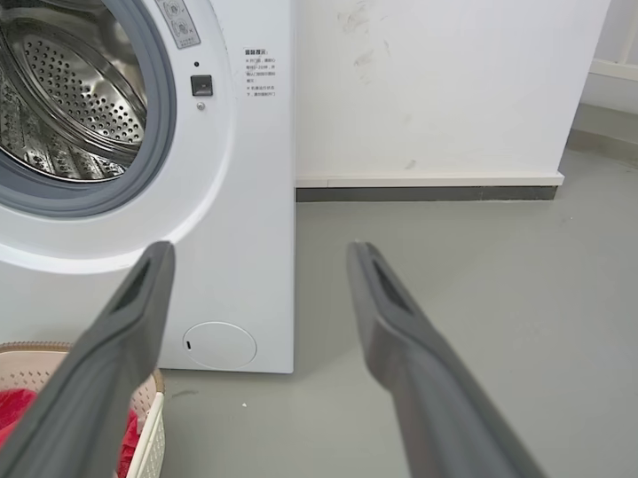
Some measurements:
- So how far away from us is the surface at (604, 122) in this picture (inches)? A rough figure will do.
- 59 in
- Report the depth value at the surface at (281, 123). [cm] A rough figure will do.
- 46 cm
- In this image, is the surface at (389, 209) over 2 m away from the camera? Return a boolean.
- false
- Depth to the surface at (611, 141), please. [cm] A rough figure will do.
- 142 cm
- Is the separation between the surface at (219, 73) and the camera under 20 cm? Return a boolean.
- false
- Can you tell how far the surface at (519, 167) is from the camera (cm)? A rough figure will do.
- 117 cm
